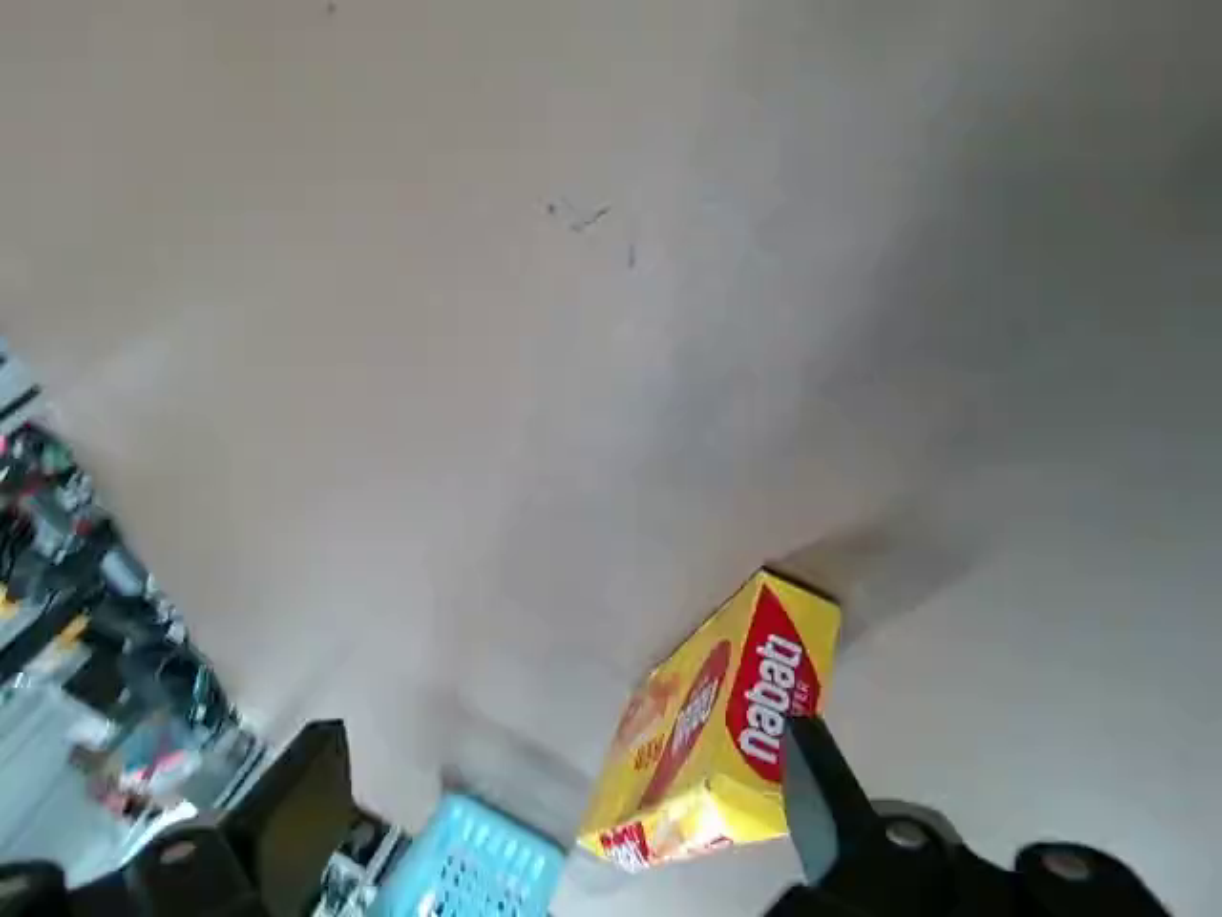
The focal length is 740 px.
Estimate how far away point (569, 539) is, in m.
0.356
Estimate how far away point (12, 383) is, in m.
0.506
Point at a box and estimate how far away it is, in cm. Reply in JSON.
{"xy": [690, 784], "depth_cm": 26.5}
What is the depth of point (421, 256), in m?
0.261
